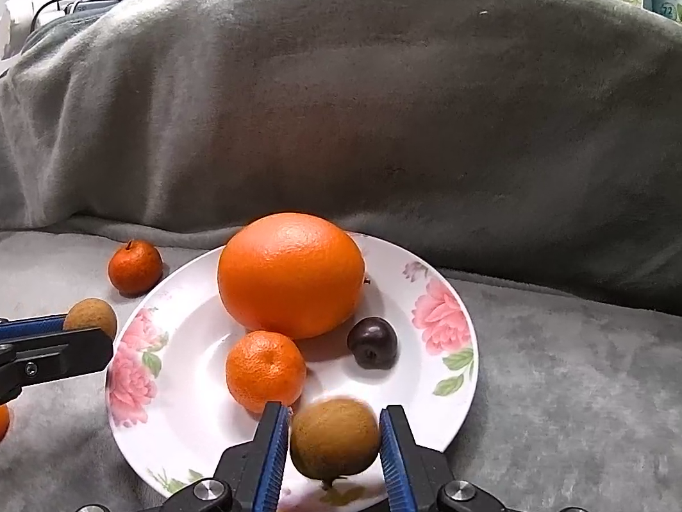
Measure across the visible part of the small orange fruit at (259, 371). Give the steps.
Real span: about 3.6 cm
Edges: (226, 380), (304, 360)
Span in the image = sqrt((304 - 226)^2 + (380 - 360)^2) = 81 px
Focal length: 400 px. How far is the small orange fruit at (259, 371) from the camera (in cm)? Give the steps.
Depth = focal length * real span / span in the image = 400 * 3.6 / 81 = 17.8 cm
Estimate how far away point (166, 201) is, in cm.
29.6
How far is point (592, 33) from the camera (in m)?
0.127
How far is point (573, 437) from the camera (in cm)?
15.7
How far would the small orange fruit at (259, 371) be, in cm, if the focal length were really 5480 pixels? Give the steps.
Depth = focal length * real span / span in the image = 5480 * 3.6 / 81 = 243.6 cm
